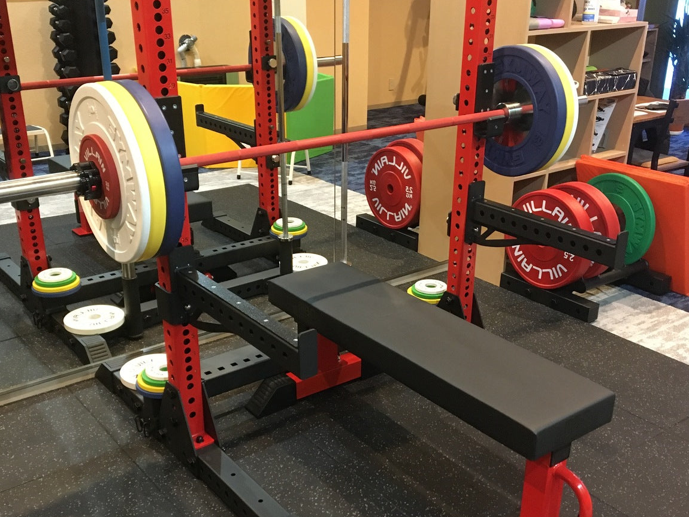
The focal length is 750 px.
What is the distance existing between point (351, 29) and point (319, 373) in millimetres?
2311

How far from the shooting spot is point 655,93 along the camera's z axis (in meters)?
7.45

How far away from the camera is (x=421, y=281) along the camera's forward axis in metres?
2.94

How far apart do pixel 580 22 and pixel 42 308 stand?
265cm

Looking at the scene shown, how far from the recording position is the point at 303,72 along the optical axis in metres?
3.34

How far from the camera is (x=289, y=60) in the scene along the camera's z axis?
11.0ft

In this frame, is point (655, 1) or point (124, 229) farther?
point (655, 1)

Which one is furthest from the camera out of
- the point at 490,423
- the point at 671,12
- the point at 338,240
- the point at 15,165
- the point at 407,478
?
the point at 671,12

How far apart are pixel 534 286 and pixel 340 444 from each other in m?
1.40

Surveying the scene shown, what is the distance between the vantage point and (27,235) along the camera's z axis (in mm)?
3055

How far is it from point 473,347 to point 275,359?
0.55 meters

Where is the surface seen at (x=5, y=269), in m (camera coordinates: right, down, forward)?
(-1.50, 0.05, 3.33)

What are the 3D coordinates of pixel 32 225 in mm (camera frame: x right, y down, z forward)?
(-1261, -131, 3051)

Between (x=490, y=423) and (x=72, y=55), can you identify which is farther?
(x=72, y=55)

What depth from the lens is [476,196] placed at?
8.35 ft

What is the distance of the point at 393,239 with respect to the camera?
4.03 meters

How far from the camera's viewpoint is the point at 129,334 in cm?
295

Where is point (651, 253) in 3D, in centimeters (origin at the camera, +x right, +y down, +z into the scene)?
(142, -2, 346)

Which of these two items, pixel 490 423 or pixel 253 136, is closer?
pixel 490 423

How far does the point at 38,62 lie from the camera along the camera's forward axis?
2961 mm

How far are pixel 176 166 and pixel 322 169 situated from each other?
2121 mm

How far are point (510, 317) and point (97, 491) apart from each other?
1813 millimetres

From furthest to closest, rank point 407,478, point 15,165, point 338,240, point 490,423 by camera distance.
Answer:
point 338,240
point 15,165
point 407,478
point 490,423
